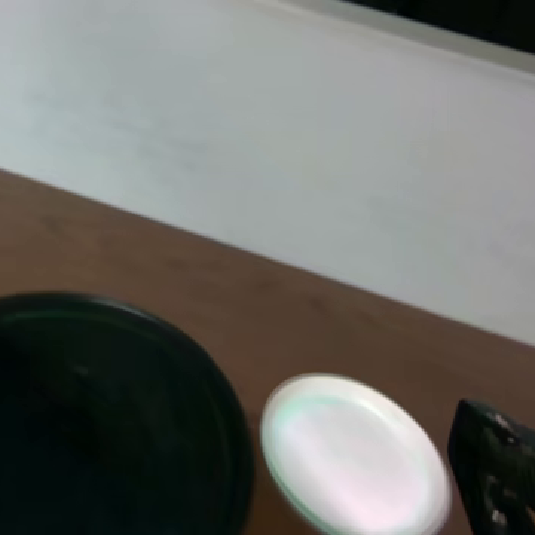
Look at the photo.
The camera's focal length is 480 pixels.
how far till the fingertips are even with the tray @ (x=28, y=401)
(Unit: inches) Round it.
12 inches
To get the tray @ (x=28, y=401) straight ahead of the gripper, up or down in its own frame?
down
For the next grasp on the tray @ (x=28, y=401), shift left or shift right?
left
